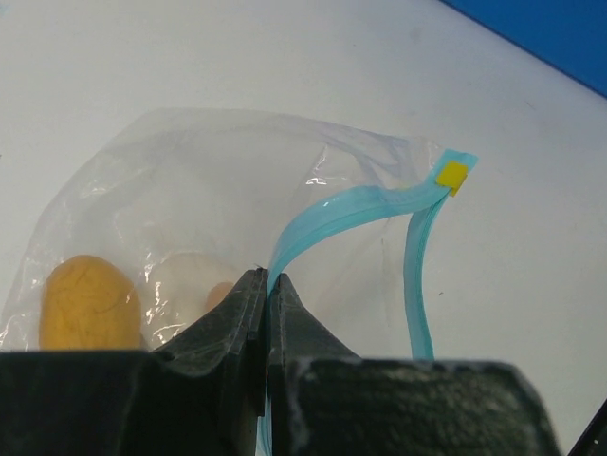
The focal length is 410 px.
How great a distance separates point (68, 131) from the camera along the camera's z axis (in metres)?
0.347

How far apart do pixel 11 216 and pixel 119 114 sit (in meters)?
0.123

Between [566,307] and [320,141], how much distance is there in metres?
0.253

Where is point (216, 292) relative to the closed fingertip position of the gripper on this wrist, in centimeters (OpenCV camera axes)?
(-5.3, 2.9, 15.4)

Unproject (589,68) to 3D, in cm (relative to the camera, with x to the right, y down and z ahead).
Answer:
(29.5, -16.4, 43.9)

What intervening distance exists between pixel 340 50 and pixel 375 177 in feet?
0.495

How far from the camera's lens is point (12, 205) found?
12.40 inches

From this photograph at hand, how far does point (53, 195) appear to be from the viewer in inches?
12.72

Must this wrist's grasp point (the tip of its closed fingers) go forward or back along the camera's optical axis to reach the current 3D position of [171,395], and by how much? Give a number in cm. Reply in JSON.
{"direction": "back", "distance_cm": 10.7}

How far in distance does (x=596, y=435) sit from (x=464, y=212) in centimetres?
19.5

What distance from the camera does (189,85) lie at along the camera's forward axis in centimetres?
38.3

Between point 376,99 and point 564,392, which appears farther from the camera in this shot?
point 376,99

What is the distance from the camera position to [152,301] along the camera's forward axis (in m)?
0.303

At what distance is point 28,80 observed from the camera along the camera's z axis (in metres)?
0.360

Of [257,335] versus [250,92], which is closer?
[257,335]

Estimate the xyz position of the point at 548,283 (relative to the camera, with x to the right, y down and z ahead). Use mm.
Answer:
(209, 47, 359)

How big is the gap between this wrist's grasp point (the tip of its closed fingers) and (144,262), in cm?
20.0

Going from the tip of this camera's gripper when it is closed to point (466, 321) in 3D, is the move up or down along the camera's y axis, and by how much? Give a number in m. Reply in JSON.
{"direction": "down", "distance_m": 0.057}

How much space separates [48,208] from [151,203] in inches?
3.16

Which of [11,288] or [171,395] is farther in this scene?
[11,288]

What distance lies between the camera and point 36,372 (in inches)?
1.25

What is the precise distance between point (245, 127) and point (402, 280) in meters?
0.191

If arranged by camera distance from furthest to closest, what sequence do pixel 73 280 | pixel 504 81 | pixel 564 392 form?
pixel 504 81, pixel 564 392, pixel 73 280

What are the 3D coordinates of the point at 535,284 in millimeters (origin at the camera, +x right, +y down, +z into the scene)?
(196, 48, 356)

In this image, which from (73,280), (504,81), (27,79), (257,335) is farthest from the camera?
(504,81)

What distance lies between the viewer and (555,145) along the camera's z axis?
1.374ft

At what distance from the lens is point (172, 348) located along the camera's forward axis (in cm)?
7.9
